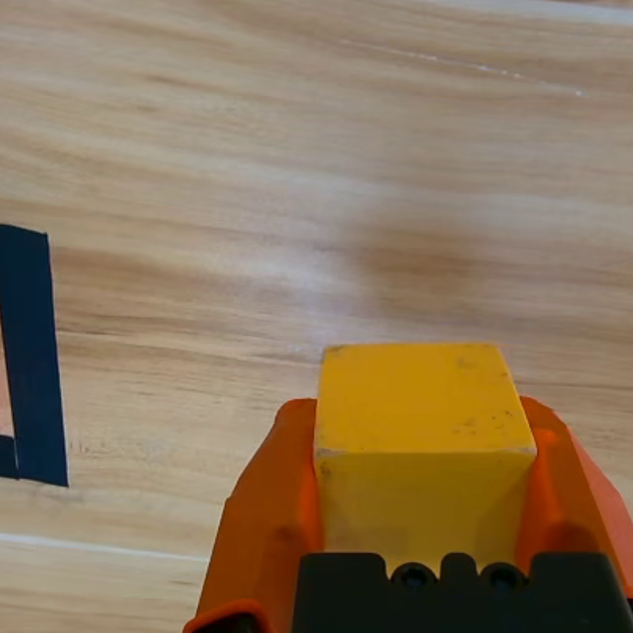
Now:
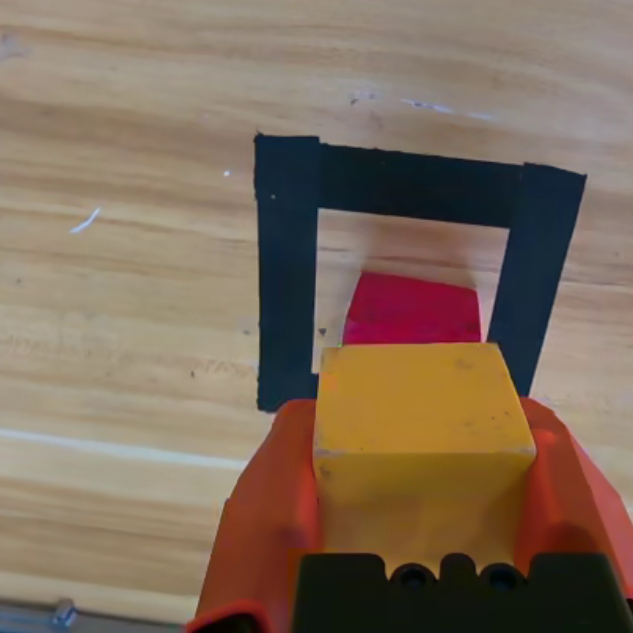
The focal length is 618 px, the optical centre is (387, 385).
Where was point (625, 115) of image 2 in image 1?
[63, 181]
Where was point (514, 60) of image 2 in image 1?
out of view
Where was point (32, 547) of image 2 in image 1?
out of view
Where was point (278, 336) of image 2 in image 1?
out of view
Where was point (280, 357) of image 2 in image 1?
out of view
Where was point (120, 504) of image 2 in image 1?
out of view
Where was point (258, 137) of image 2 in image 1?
out of view
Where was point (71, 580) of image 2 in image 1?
out of view
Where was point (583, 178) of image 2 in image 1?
[45, 236]
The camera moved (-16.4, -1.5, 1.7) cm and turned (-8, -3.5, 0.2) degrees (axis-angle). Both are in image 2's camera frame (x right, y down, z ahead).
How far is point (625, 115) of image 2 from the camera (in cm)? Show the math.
Match in image 1: (63, 181)
Lens distortion: small
With the camera's turn undone = (63, 181) rotated by (8, 3.5, -0.2) degrees = (92, 89)
Parallax in x = 92 − 625 = -533 px
Pixels from centre = 92 − 387 = -295 px
Depth = (focal length × move right − pixels from centre × move ahead) ÷ parallax = (618 × (-16.4) − (-295) × 1.7) ÷ (-533) = (-10135.2 − (-501.5)) ÷ (-533) = -9633.7 ÷ (-533) = 18.1 cm
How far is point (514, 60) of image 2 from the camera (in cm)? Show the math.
Match in image 1: out of view, so can't triangulate
Depth ≈ 17.3 cm
